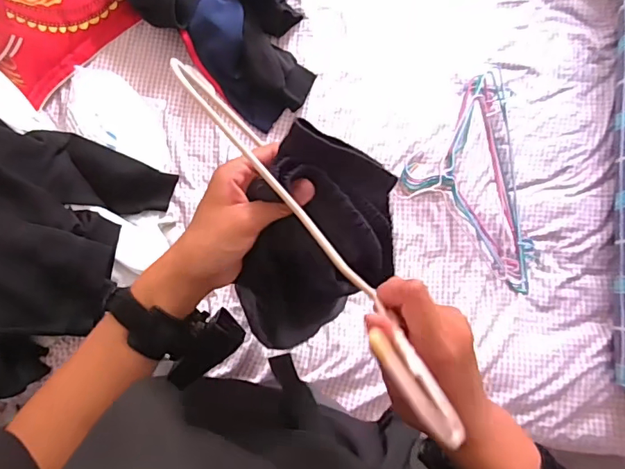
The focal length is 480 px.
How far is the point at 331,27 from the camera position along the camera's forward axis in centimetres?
101.2

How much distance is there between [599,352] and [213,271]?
930 millimetres

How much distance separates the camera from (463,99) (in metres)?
1.047

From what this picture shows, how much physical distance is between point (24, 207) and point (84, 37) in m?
0.379

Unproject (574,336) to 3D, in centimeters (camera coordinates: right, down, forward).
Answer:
(47.7, 18.3, 105.3)

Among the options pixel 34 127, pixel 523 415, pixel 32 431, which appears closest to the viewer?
pixel 32 431

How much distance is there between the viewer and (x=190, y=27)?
2.917 feet

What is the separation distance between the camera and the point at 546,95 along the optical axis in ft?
3.581

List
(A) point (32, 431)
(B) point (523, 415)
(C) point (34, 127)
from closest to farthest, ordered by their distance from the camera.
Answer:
(A) point (32, 431)
(C) point (34, 127)
(B) point (523, 415)

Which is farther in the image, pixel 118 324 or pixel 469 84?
pixel 469 84

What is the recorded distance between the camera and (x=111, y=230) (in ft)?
2.736

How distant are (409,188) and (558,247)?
12.14 inches

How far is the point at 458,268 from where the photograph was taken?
40.52 inches

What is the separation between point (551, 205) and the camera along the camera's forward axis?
1074 millimetres

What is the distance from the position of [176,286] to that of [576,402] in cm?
92.2

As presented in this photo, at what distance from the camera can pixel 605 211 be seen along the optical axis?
108.3 cm

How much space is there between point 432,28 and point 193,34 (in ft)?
1.679

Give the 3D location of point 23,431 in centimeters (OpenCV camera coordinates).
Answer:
(-20.2, 13.7, 31.5)

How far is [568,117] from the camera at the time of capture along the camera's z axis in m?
1.093

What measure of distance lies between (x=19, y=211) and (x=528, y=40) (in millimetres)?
1077

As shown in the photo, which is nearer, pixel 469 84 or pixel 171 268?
pixel 171 268

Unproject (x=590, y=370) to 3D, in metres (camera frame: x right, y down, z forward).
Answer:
(0.492, 0.240, 1.036)

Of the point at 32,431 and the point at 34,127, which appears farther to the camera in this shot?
the point at 34,127
